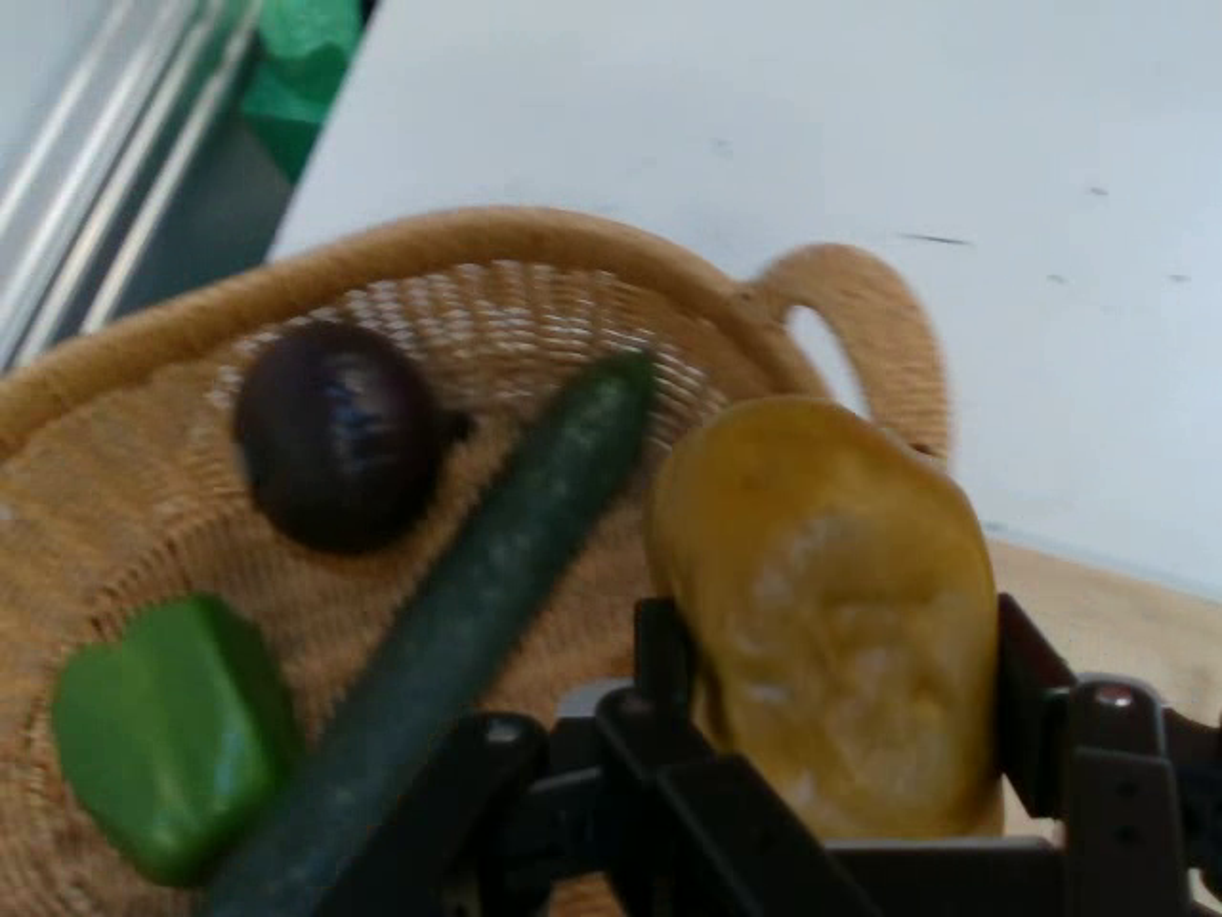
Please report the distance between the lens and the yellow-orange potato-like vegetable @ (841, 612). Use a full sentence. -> The distance between the lens and the yellow-orange potato-like vegetable @ (841, 612) is 159 mm.
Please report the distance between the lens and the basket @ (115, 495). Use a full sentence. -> The distance between the lens and the basket @ (115, 495) is 432 mm.
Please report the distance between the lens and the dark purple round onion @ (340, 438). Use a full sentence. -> The distance between the lens and the dark purple round onion @ (340, 438) is 377 mm.
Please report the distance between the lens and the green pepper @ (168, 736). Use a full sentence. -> The distance between the lens and the green pepper @ (168, 736) is 356 mm.
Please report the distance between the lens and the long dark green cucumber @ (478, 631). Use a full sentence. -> The distance between the lens and the long dark green cucumber @ (478, 631) is 365 mm.
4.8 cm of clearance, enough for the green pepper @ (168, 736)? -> No.
